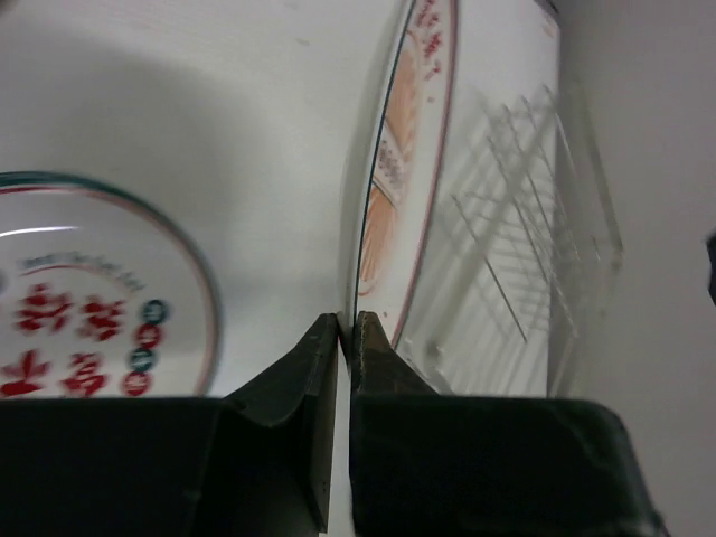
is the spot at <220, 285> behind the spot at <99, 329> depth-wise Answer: yep
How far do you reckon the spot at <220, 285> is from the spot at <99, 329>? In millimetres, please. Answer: 82 mm
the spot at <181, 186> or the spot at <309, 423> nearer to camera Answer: the spot at <309, 423>
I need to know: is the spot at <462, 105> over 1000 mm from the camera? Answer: nope
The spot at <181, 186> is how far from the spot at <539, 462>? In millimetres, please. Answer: 296 mm
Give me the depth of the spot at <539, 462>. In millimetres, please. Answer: 31 mm
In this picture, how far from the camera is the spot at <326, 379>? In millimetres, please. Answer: 116 mm
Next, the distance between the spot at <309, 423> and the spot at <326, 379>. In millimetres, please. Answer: 32 mm
